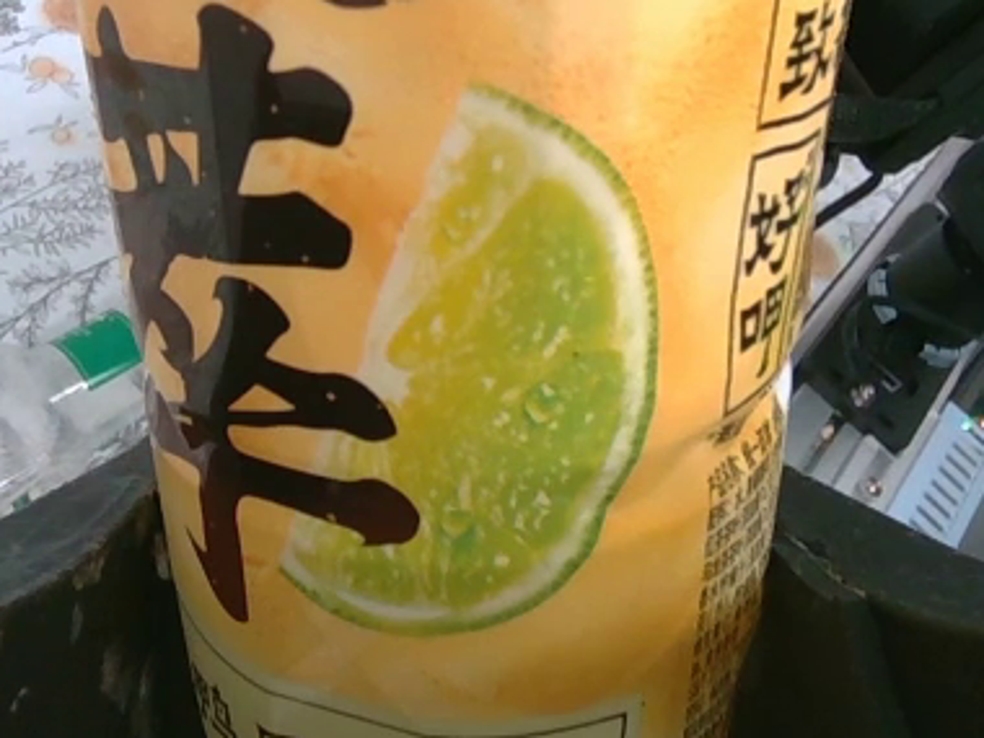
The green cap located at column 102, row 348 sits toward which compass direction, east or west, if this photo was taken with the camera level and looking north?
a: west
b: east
a
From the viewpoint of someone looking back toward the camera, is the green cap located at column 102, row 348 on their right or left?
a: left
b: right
b
